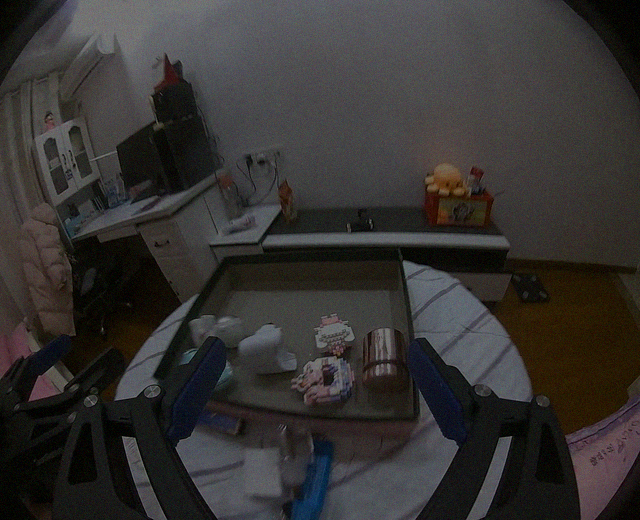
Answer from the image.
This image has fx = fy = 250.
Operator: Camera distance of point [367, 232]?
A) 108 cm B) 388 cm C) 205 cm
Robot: A
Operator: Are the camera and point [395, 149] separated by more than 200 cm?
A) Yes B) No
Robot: B
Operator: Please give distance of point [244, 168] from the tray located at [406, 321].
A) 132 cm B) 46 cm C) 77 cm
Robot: A
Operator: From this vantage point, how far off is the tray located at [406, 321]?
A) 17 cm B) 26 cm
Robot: B
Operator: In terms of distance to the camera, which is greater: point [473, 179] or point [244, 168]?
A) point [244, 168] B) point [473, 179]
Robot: A
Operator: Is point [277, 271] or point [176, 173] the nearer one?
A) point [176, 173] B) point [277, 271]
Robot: B
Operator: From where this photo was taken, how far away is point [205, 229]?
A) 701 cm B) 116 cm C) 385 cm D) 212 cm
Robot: B
